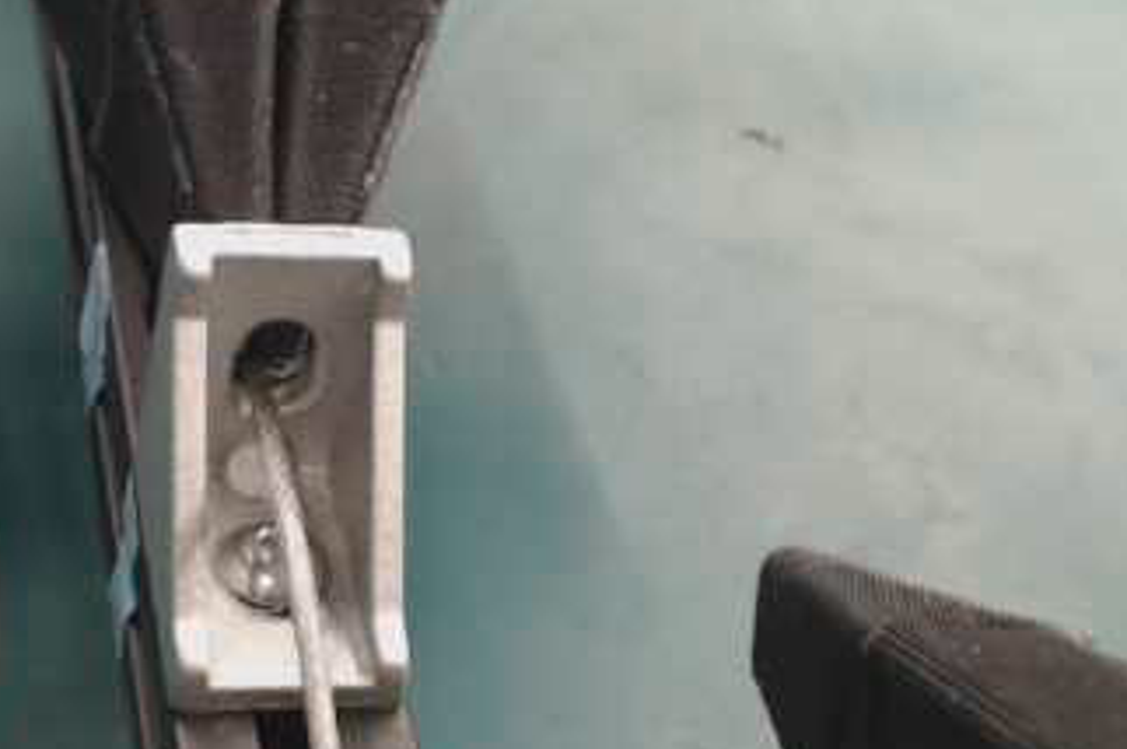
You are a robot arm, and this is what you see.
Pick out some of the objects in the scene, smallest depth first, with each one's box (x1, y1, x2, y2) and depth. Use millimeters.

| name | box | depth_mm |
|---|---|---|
| silver metal corner bracket | [136, 224, 413, 714] | 177 |
| silver screw | [220, 522, 290, 616] | 180 |
| blue tape piece | [77, 238, 112, 410] | 212 |

